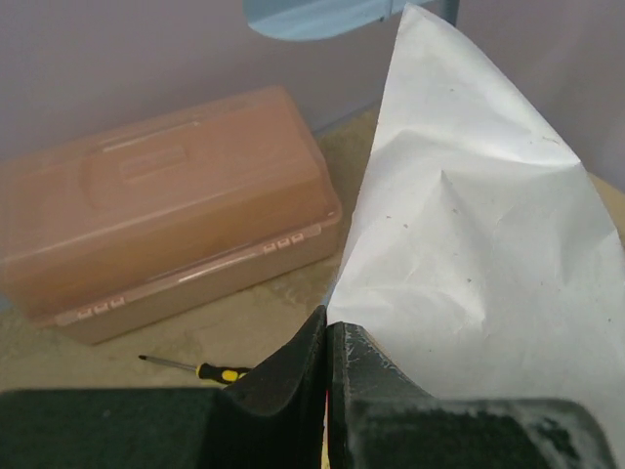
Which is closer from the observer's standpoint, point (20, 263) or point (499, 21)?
point (20, 263)

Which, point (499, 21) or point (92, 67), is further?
point (499, 21)

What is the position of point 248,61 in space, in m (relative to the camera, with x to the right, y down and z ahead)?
(-0.102, -0.282, 0.699)

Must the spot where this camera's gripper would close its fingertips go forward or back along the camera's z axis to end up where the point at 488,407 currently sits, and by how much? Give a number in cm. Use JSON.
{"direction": "back", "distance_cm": 11.6}

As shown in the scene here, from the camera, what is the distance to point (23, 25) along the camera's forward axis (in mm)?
523

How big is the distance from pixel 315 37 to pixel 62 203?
1.412 feet

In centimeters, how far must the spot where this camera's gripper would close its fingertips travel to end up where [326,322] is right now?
2.8

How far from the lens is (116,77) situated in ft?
1.998

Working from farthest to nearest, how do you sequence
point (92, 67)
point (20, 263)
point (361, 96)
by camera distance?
point (361, 96), point (92, 67), point (20, 263)

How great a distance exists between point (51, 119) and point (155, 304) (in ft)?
0.929

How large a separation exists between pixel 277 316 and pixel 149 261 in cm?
19.8

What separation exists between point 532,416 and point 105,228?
1.723 ft

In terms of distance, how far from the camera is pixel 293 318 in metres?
0.628

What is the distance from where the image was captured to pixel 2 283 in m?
0.493

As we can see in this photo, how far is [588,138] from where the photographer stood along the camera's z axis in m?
0.710

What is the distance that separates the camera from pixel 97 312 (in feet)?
1.809

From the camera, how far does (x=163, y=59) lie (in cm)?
62.6

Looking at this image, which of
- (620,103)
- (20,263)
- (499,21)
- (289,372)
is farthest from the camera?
(499,21)

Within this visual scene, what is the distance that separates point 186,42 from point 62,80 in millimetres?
169

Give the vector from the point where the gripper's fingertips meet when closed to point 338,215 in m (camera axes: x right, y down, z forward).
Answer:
(0.029, -0.053, 0.442)

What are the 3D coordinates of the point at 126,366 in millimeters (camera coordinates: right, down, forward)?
(-260, 187, 618)

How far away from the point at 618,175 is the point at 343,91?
540 mm

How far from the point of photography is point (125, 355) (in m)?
0.629

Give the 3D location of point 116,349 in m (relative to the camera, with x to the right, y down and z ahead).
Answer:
(-0.281, 0.166, 0.637)

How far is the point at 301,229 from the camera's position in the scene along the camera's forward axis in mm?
576

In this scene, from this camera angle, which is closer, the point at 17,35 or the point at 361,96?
the point at 17,35

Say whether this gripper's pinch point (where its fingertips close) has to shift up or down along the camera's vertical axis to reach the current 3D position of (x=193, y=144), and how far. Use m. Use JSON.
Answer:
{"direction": "up", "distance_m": 0.144}
